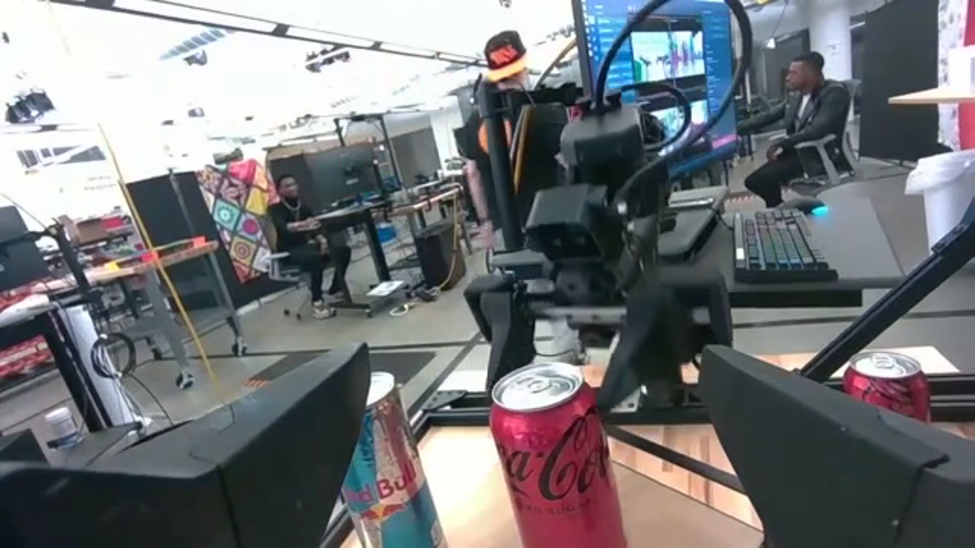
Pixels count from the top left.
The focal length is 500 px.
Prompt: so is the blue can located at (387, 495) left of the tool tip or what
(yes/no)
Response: Yes.

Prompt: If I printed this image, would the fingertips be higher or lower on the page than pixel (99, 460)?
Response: Higher.

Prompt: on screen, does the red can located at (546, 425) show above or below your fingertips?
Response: Below.

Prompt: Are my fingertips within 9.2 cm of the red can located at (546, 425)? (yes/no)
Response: No.

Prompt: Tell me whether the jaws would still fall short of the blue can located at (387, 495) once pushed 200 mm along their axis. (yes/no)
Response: No.

